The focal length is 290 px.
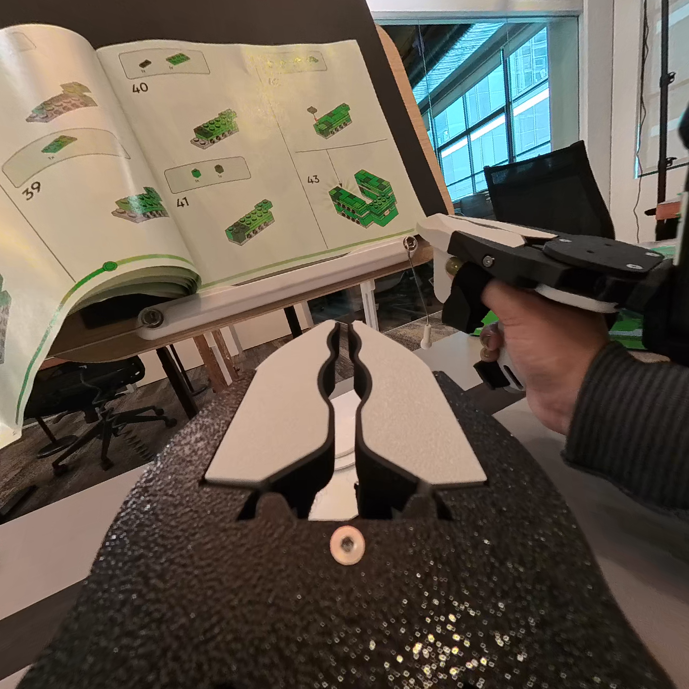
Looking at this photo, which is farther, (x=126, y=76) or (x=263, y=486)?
(x=126, y=76)

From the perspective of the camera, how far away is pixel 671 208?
23.25 inches

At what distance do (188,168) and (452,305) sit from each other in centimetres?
20.4

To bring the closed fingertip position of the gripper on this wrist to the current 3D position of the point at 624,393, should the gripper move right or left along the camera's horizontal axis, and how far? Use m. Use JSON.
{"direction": "right", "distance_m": 0.128}

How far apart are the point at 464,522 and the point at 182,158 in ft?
0.823

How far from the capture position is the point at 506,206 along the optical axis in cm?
110.4

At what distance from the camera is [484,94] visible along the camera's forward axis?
4.280m

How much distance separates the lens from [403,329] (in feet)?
8.971

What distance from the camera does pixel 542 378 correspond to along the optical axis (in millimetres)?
165

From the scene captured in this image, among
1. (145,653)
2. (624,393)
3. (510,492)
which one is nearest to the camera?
(145,653)

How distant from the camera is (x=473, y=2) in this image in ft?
7.946

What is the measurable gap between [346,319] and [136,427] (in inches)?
95.13

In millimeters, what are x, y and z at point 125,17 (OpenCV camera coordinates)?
(-149, -223, 197)

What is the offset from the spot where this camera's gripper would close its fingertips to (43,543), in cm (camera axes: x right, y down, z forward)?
(-27.0, 18.8, 11.5)

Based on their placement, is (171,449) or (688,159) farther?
(688,159)

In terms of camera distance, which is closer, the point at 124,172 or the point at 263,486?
the point at 263,486

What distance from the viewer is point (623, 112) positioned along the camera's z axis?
299.7 centimetres

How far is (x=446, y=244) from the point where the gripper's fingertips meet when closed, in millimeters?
109

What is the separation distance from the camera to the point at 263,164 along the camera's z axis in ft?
0.698

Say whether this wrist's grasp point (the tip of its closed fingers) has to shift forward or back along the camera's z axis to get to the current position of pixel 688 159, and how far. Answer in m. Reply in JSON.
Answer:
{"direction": "forward", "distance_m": 2.616}

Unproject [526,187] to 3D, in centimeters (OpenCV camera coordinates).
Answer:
(70.5, -60.9, 112.1)

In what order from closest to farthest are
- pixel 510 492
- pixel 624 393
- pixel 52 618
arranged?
pixel 510 492 < pixel 624 393 < pixel 52 618

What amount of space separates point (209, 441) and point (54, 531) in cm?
34.8

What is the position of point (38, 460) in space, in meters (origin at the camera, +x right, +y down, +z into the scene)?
(-2.203, 0.839, 2.082)

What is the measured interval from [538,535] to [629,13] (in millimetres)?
4911

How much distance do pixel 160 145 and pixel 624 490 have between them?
332 mm

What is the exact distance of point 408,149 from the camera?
25.6cm
